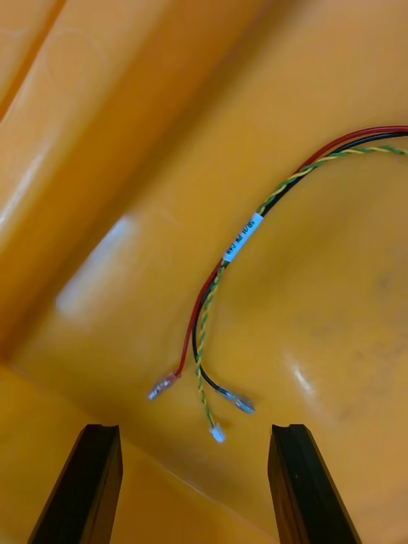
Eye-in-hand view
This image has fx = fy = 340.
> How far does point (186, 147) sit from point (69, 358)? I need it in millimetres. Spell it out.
one hundred twenty-one millimetres
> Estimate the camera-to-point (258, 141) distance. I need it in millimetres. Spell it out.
one hundred twenty-eight millimetres
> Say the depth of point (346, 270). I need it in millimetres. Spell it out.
one hundred forty-four millimetres
